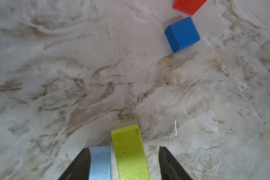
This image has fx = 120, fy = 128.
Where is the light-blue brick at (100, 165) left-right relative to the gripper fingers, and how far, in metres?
left: 0.024 m
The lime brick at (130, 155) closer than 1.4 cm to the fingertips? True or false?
false
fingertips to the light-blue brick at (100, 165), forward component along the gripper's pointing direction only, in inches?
0.5 in
